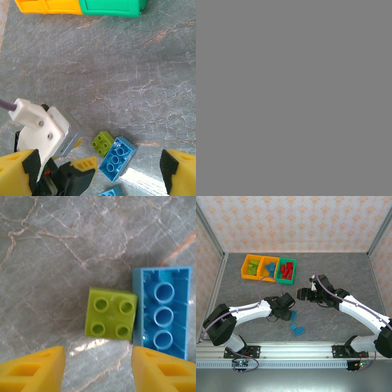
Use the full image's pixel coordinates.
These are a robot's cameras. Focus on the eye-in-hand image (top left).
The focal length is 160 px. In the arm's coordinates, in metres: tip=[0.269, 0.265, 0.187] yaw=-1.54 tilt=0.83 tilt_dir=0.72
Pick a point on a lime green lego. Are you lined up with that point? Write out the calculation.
Lime green lego: at (103, 143)
Where the gripper would land if it went straight down: (167, 135)
Offset right in the picture: about -0.099 m
Offset up in the picture: about -0.016 m
Picture right, in the arm's axes = (cos(yaw), sin(yaw)) = (cos(-1.54), sin(-1.54)) = (0.031, -1.000)
Picture up, in the arm's axes = (-sin(yaw), cos(yaw)) = (1.000, 0.031)
Move = offset right * picture right + offset up * picture up = -0.099 * (0.031, -1.000) + (-0.016) * (1.000, 0.031) = (-0.019, 0.099) m
Goal = tip + move = (0.269, 0.265) + (-0.019, 0.099) = (0.250, 0.364) m
Distance to move = sqrt((-0.019)^2 + 0.099^2) = 0.101 m
Lined up (within 0.02 m)? 0.101 >= 0.02, so no
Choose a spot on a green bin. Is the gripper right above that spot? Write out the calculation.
Green bin: at (110, 7)
Where the gripper would land if it went straight down: (167, 135)
Offset right in the picture: about -0.066 m
Offset up in the picture: about 0.209 m
Picture right, in the arm's axes = (cos(yaw), sin(yaw)) = (cos(-1.54), sin(-1.54)) = (0.031, -1.000)
Picture up, in the arm's axes = (-sin(yaw), cos(yaw)) = (1.000, 0.031)
Move = offset right * picture right + offset up * picture up = -0.066 * (0.031, -1.000) + 0.209 * (1.000, 0.031) = (0.207, 0.072) m
Goal = tip + move = (0.269, 0.265) + (0.207, 0.072) = (0.476, 0.337) m
Distance to move = sqrt(0.207^2 + 0.072^2) = 0.219 m
Lined up (within 0.02 m)? 0.219 >= 0.02, so no
